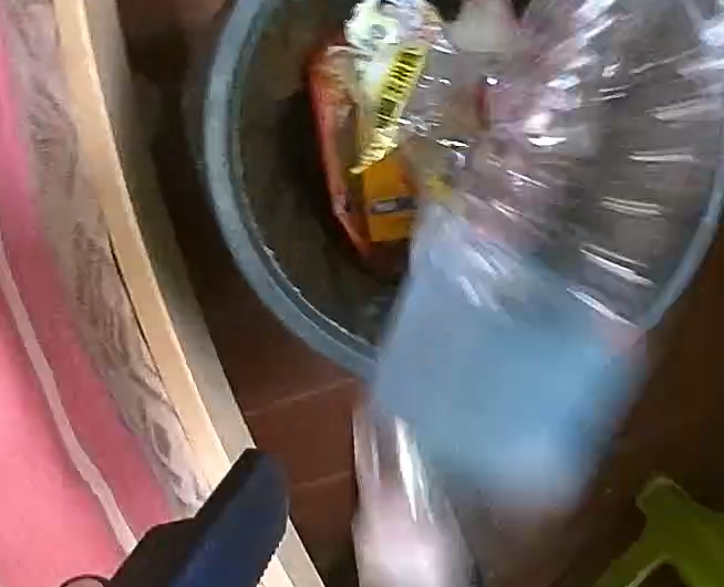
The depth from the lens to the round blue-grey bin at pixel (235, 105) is 29.9 cm.
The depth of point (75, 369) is 26.8 cm.
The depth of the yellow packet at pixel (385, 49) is 38.2 cm.
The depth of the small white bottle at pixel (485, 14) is 37.7 cm.
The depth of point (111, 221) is 33.1 cm.
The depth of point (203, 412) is 36.1 cm.
